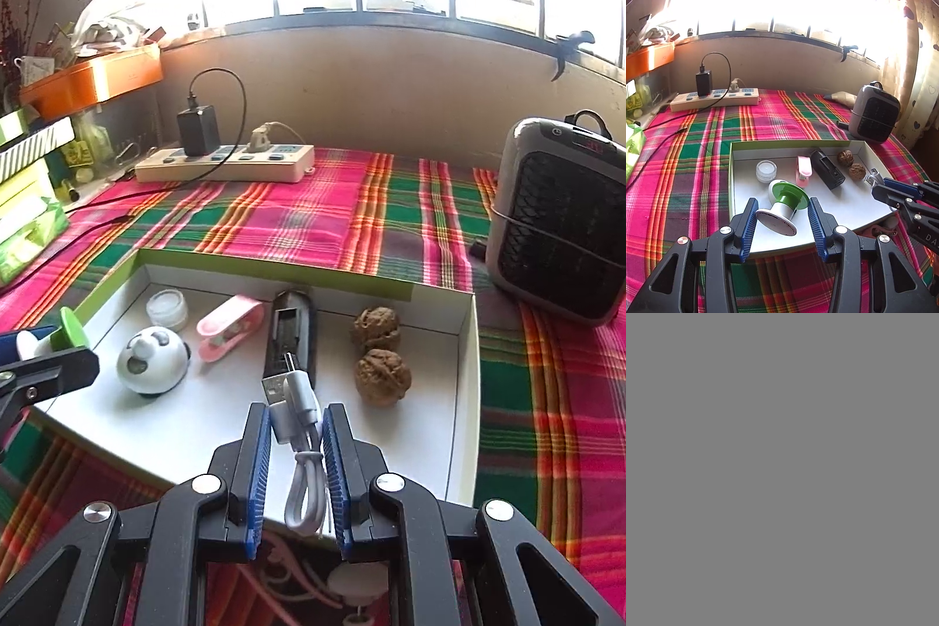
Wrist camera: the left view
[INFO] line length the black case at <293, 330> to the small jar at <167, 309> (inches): 3
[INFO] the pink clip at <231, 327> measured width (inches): 1
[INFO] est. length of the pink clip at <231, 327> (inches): 2
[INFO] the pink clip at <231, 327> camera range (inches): 8
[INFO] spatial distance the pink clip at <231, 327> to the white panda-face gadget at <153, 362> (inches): 2
